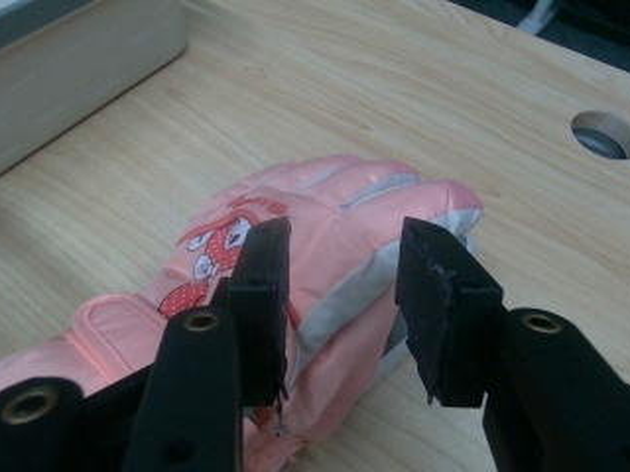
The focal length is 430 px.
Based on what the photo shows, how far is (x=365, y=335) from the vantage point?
146 mm

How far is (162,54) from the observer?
317mm

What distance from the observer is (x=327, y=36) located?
1.183 feet

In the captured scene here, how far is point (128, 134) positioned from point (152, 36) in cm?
7.4

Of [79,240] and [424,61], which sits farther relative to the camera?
[424,61]

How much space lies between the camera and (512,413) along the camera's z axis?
0.066m

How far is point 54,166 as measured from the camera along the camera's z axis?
0.271 m

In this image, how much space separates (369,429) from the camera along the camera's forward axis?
200 mm

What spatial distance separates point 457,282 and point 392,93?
0.924 feet

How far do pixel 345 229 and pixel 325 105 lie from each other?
0.195 metres

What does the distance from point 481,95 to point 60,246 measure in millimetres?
311

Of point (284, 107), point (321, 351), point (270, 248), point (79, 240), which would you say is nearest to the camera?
point (270, 248)

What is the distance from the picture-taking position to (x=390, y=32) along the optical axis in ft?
1.211

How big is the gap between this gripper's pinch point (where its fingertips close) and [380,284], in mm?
35

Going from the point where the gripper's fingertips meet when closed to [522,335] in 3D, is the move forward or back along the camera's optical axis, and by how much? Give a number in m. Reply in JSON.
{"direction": "back", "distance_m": 0.047}

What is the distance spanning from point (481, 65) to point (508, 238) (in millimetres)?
167

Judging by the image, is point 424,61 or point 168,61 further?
point 424,61

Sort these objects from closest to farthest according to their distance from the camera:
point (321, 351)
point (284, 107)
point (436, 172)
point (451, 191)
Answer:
1. point (321, 351)
2. point (451, 191)
3. point (436, 172)
4. point (284, 107)

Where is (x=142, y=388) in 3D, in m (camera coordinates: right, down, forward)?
(-0.026, 0.023, 0.064)

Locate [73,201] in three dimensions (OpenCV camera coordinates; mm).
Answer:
(-148, -21, 257)

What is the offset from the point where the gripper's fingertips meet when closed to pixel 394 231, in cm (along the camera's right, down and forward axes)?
(2.2, -0.8, 3.7)

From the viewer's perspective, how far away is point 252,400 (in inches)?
2.98

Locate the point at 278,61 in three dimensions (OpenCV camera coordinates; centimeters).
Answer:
(-2.9, -13.9, 33.9)

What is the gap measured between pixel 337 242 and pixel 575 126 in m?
0.270

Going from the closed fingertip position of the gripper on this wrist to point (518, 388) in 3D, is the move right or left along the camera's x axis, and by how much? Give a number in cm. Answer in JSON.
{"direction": "right", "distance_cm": 2.3}

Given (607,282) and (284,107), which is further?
(284,107)

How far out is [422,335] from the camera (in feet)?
0.275
